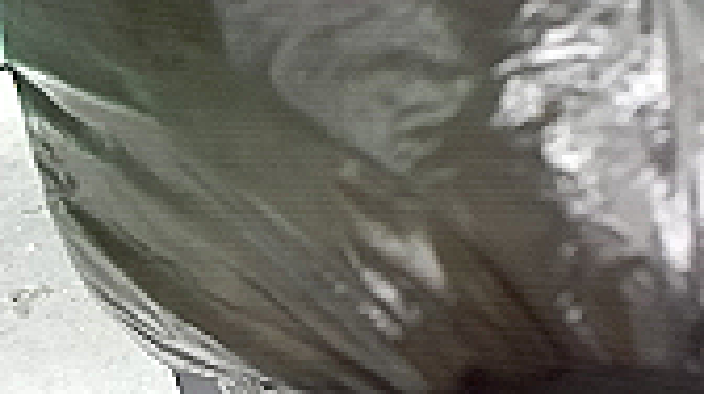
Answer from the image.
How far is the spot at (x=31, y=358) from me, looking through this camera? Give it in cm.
80.0 cm from the camera.
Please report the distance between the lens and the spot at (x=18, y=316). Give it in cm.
It's roughly 77.5 cm from the lens.
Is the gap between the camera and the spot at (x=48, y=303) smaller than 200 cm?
Yes
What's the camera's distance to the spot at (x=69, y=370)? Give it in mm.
Estimated at 843 mm.
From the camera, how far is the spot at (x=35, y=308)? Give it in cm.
About 78.5 cm from the camera.
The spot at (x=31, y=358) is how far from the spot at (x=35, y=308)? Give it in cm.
Straight line: 11.4 cm.
